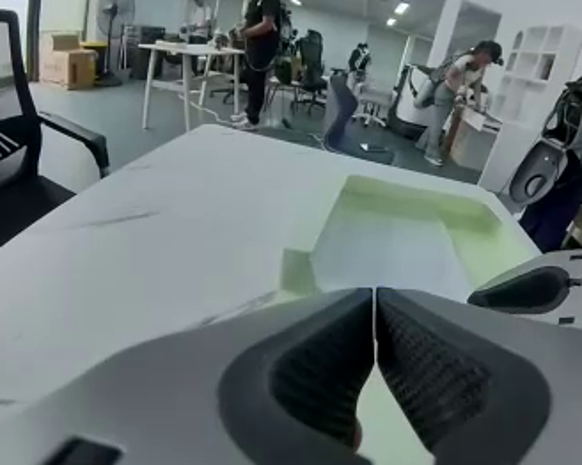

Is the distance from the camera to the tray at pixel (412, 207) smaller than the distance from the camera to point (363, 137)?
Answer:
yes
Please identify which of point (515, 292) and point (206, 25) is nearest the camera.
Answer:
point (515, 292)
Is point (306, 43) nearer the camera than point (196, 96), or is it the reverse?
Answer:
point (306, 43)
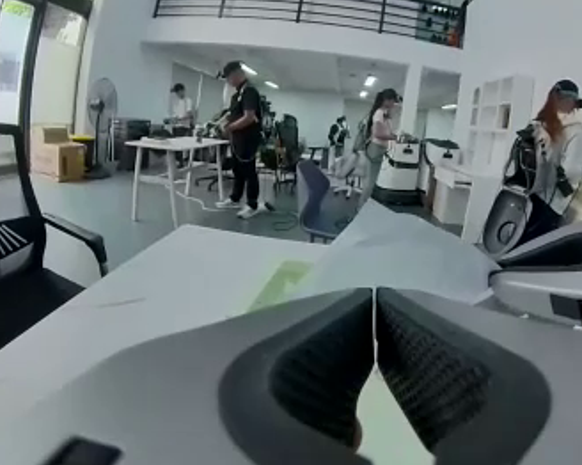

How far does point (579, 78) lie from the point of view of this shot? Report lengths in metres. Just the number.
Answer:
1.25
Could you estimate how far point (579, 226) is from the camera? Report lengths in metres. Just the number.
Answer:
0.14
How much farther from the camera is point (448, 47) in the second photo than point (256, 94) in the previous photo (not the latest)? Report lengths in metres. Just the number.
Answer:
0.93
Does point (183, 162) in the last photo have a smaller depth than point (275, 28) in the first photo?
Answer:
no
